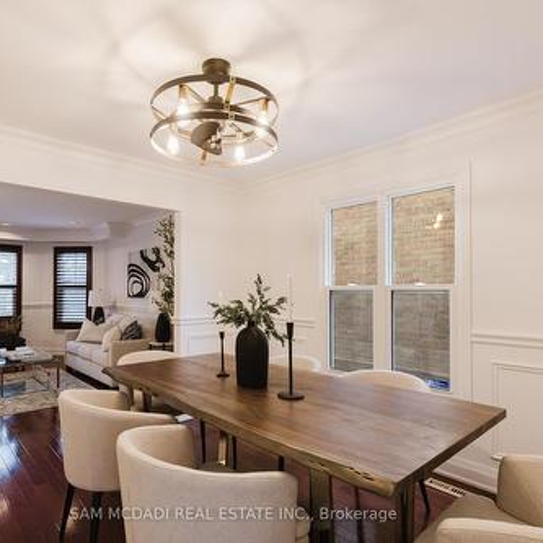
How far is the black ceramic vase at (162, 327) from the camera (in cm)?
512.5
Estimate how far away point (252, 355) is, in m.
2.051
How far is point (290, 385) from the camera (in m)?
1.870
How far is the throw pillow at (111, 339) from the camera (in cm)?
527.7
